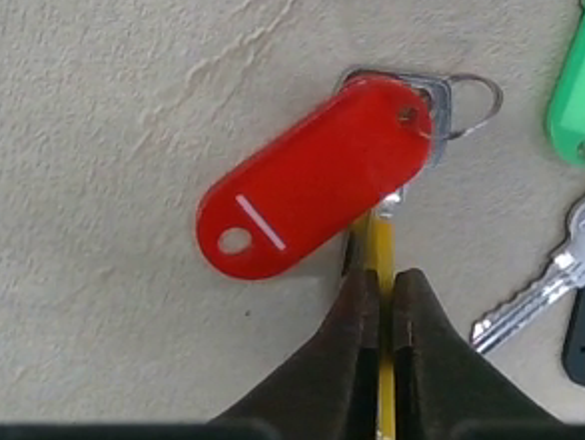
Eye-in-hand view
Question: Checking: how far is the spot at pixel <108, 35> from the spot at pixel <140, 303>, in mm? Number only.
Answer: 49

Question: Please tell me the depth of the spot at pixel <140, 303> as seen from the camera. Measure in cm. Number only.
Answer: 14.9

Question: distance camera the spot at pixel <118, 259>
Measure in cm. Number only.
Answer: 14.5

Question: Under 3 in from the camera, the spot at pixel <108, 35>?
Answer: No

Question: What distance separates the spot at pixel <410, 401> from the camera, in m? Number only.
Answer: 0.087

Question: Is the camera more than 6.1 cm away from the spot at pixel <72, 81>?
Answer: Yes

